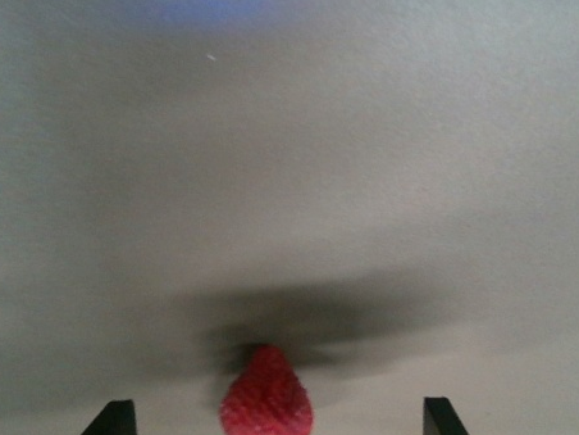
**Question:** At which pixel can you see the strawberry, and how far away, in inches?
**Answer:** (267, 407), 6.3 in

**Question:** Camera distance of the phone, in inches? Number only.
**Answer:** not in frame

